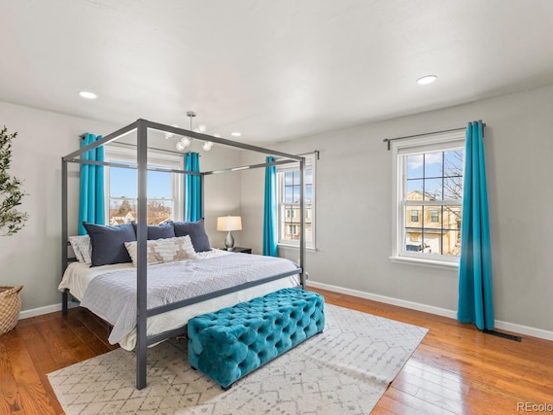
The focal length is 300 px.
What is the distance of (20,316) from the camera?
3224 mm

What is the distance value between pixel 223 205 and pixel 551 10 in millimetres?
4529

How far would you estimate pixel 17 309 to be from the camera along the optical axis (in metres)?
2.93

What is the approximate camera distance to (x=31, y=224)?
10.8 feet

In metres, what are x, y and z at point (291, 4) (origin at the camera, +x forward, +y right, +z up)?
(1.68, 0.08, 1.14)

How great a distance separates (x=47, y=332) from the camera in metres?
2.90

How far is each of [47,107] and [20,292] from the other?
2069 mm

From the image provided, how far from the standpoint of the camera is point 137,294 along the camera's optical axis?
2029mm

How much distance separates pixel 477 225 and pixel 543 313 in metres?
0.97

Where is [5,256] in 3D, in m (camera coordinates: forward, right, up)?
(3.14, -2.93, -0.52)

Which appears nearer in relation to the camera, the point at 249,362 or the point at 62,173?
the point at 249,362

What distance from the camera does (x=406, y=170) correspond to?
12.8 feet

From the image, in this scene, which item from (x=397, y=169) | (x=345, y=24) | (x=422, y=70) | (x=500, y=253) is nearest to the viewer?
(x=345, y=24)

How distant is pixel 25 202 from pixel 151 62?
7.56 feet

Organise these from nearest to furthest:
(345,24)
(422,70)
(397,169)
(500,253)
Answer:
(345,24) → (422,70) → (500,253) → (397,169)

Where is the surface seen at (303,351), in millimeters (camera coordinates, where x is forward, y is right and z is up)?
(2588, 234, -1243)

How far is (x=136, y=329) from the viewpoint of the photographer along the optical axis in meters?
2.04

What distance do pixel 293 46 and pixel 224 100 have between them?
1234 mm

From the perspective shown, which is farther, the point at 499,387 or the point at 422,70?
the point at 422,70

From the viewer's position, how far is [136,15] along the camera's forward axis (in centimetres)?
174

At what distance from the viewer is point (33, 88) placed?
275 centimetres

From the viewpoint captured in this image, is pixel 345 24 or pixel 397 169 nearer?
pixel 345 24

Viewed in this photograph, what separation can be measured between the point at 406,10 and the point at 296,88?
127 centimetres
